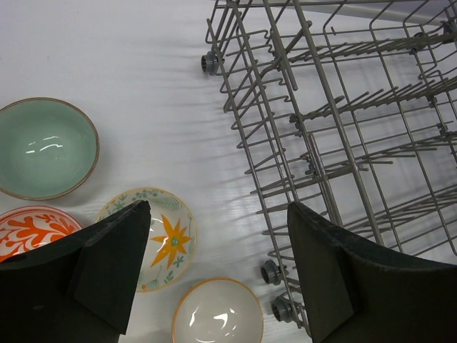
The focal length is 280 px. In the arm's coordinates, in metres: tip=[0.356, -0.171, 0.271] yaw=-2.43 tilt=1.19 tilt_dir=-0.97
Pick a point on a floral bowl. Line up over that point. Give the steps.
Floral bowl: at (172, 243)
Where the gripper would land: (177, 235)
Error right in the image: about -0.006 m
Error up in the image: about -0.010 m
Image right, in the arm's axes = (cos(yaw), sin(yaw)) = (cos(-2.43), sin(-2.43)) = (-0.757, -0.653)
Image up, in the arm's axes = (-sin(yaw), cos(yaw)) = (0.653, -0.757)
Move = error right * image right + error up * image up = -0.006 * (-0.757, -0.653) + (-0.010) * (0.653, -0.757) = (-0.002, 0.011) m
Target = tip + move = (0.356, -0.171) + (-0.002, 0.011) = (0.354, -0.160) m
Distance to move = sqrt((-0.002)^2 + 0.011^2) = 0.011 m
Lined up already (within 0.02 m)? 0.011 < 0.02, so yes
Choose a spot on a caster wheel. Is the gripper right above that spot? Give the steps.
Caster wheel: at (210, 58)
Where the gripper would land: (177, 235)
Error right in the image: about 0.032 m
Error up in the image: about 0.259 m
Image right, in the arm's axes = (cos(yaw), sin(yaw)) = (cos(-2.43), sin(-2.43)) = (-0.757, -0.653)
Image up, in the arm's axes = (-sin(yaw), cos(yaw)) = (0.653, -0.757)
Move = error right * image right + error up * image up = 0.032 * (-0.757, -0.653) + 0.259 * (0.653, -0.757) = (0.145, -0.217) m
Target = tip + move = (0.356, -0.171) + (0.145, -0.217) = (0.501, -0.388) m
Distance to move = sqrt(0.145^2 + (-0.217)^2) = 0.261 m
Lined up (within 0.02 m)? 0.261 >= 0.02, so no
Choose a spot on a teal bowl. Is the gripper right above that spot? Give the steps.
Teal bowl: at (50, 146)
Where the gripper would land: (177, 235)
Error right in the image: about -0.166 m
Error up in the image: about 0.106 m
Image right, in the arm's axes = (cos(yaw), sin(yaw)) = (cos(-2.43), sin(-2.43)) = (-0.757, -0.653)
Image up, in the arm's axes = (-sin(yaw), cos(yaw)) = (0.653, -0.757)
Move = error right * image right + error up * image up = -0.166 * (-0.757, -0.653) + 0.106 * (0.653, -0.757) = (0.195, 0.028) m
Target = tip + move = (0.356, -0.171) + (0.195, 0.028) = (0.551, -0.143) m
Distance to move = sqrt(0.195^2 + 0.028^2) = 0.197 m
Lined up (within 0.02 m)? 0.197 >= 0.02, so no
